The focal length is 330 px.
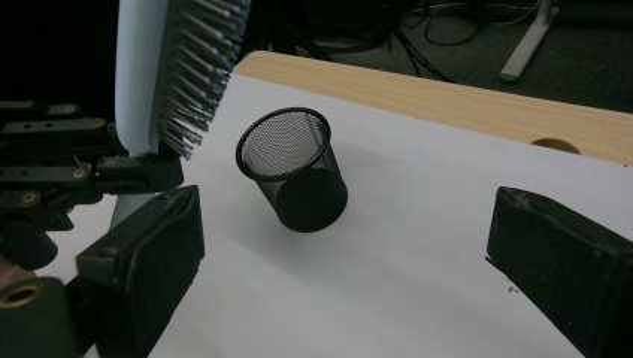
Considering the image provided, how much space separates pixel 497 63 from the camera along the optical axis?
1.34 metres

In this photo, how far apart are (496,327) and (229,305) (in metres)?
0.23

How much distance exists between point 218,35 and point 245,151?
192mm

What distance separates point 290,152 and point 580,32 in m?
1.58

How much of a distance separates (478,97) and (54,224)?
451 mm

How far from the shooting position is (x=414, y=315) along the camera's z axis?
0.27 m

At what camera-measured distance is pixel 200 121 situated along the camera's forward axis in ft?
0.46

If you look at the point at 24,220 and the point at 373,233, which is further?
the point at 373,233

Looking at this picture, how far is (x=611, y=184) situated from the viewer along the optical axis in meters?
0.29

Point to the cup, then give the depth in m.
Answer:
[296,172], 0.266 m

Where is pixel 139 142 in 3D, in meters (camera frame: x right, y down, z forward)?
(-0.078, -0.016, 0.143)

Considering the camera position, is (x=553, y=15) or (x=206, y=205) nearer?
(x=206, y=205)

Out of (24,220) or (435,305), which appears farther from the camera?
(435,305)

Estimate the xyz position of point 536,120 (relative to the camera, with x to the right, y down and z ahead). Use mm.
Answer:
(258, -68, 376)

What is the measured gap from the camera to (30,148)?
0.18 m

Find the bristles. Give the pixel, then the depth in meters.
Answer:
[197,70], 0.128 meters

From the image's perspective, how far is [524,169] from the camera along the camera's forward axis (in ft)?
1.04

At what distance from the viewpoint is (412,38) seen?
161.5 cm

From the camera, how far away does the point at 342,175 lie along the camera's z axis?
0.38 m
